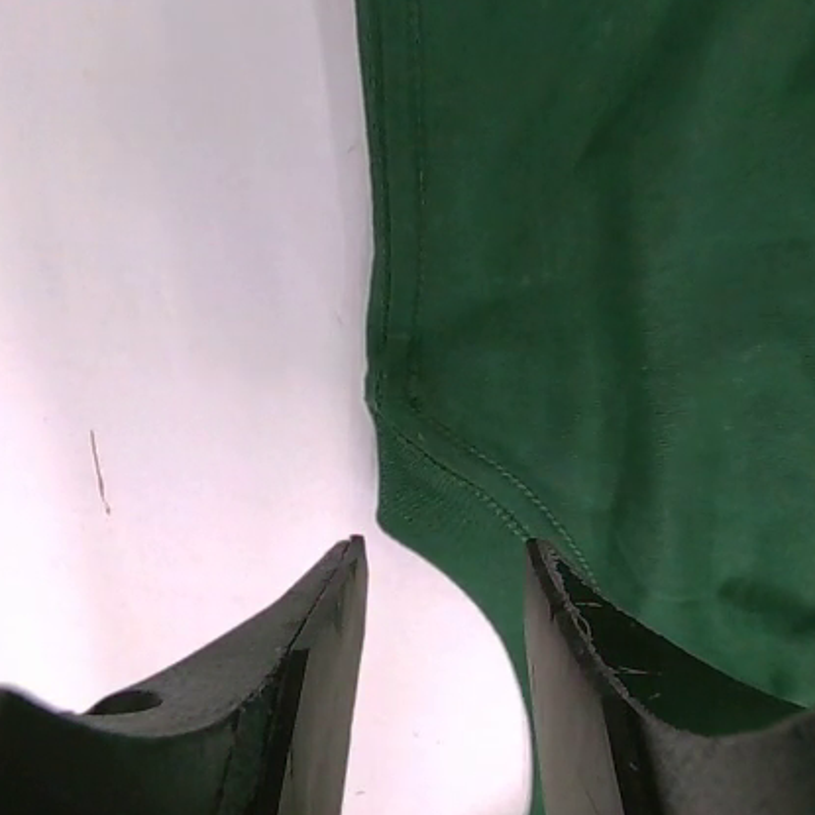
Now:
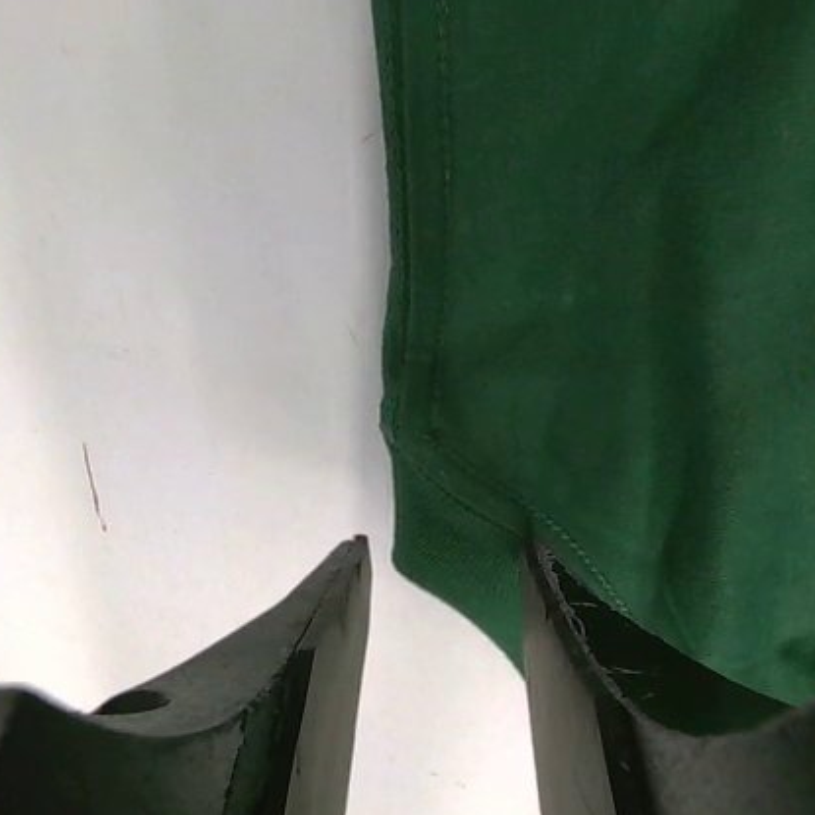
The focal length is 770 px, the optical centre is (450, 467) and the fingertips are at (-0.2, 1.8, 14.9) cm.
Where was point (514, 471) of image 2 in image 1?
[483, 434]
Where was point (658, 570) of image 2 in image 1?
[611, 519]
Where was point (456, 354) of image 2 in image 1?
[431, 332]
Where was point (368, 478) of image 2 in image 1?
[352, 444]
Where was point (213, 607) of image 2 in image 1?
[210, 582]
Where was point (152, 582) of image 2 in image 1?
[153, 561]
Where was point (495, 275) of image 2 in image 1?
[463, 263]
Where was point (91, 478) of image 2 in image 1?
[97, 462]
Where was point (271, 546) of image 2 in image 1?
[266, 518]
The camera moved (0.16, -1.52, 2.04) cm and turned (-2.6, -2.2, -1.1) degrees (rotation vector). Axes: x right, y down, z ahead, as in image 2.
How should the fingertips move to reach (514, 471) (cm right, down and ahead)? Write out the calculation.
Same point in image 1: (483, 434)
Lens distortion: small
With the camera's turn undone = (483, 434) rotated by (2.6, 2.2, 1.1) degrees = (514, 400)
Parallax in y = 400 - 471 = -71 px
Pixels from centre = 400 - 467 = -67 px
Depth = (focal length · move down - pixels from centre · move ahead) / parallax = (770 · (-1.52) - (-67) · 2.04) / (-71) = (-1170.4 - (-136.68)) / (-71) = -1033.72 / (-71) = 14.6 cm
Right of the camera = (x - centre x) · depth / focal length = (514 - 450) · 14.6 / 770 = 1.2 cm
Down from the camera = (y - centre y) · depth / focal length = (471 - 467) · 14.6 / 770 = 0.1 cm
From the fingertips = (right, down, depth) - fingertips = (1.2, 0.1, 14.6) - (-0.2, 1.8, 14.9) = (1.4, -1.7, -0.3) cm
Between the fingers? maybe
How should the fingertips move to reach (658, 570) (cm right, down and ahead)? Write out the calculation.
Same point in image 1: (611, 519)
Lens distortion: small
With the camera's turn undone = (611, 519) rotated by (2.6, 2.2, 1.1) degrees = (641, 488)
Parallax in y = 488 - 570 = -82 px
Pixels from centre = 488 - 467 = 21 px
Depth = (focal length · move down - pixels from centre · move ahead) / parallax = (770 · (-1.52) - 21 · 2.04) / (-82) = (-1170.4 - 42.84) / (-82) = -1213.24 / (-82) = 14.8 cm
Right of the camera = (x - centre x) · depth / focal length = (658 - 450) · 14.8 / 770 = 4.0 cm
Down from the camera = (y - centre y) · depth / focal length = (570 - 467) · 14.8 / 770 = 2.0 cm
From the fingertips = (right, down, depth) - fingertips = (4.0, 2.0, 14.8) - (-0.2, 1.8, 14.9) = (4.2, 0.2, -0.1) cm
Between the fingers? maybe
